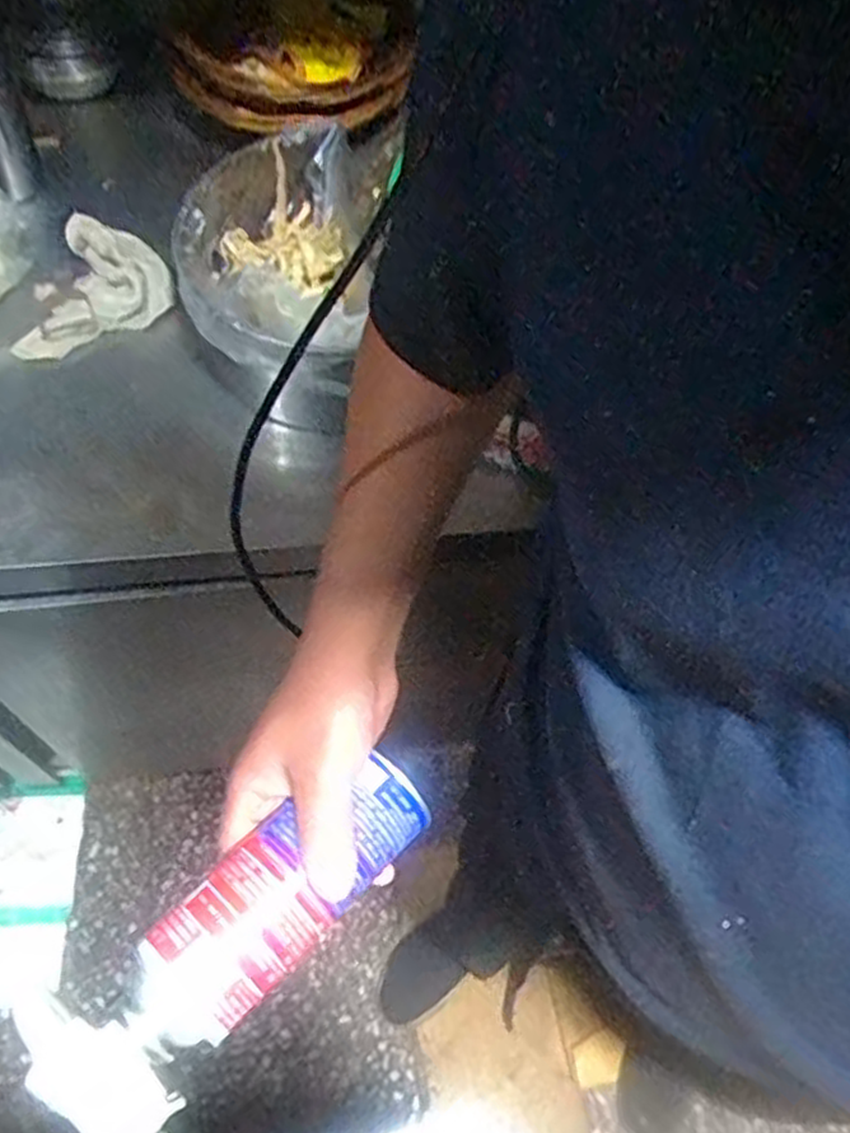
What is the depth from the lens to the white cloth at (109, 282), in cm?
83.6
